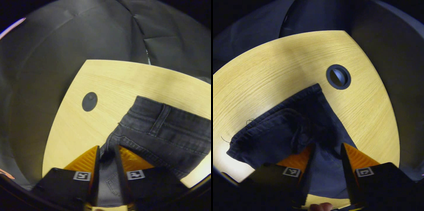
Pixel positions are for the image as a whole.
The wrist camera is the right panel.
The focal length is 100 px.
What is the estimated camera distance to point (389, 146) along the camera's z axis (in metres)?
0.31

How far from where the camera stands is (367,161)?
75 mm

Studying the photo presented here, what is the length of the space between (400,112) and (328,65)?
0.36m

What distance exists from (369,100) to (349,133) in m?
0.14

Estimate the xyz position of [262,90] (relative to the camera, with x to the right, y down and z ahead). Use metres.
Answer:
(-0.119, -0.037, 0.170)

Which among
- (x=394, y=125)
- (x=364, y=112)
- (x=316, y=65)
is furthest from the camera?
(x=394, y=125)

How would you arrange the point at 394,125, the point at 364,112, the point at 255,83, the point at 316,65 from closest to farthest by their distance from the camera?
1. the point at 255,83
2. the point at 316,65
3. the point at 364,112
4. the point at 394,125

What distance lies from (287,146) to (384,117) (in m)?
0.35

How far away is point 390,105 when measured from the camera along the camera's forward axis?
315 millimetres

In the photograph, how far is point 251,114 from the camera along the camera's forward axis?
0.16 meters

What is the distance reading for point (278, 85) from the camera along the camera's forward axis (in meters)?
0.18

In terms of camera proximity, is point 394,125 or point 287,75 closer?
point 287,75

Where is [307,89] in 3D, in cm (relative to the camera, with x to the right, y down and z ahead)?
(-2.5, -4.0, 20.2)

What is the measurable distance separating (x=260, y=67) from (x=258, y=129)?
0.15m

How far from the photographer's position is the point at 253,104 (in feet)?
0.53

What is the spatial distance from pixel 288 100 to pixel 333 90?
0.11 metres

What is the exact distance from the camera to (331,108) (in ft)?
0.72

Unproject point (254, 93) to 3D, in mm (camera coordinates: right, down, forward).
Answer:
(-136, -28, 163)

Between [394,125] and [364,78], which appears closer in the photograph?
[364,78]

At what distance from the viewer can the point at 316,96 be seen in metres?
0.21

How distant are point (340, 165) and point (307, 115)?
0.577ft

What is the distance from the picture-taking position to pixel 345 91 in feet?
0.79

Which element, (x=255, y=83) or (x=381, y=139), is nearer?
(x=255, y=83)
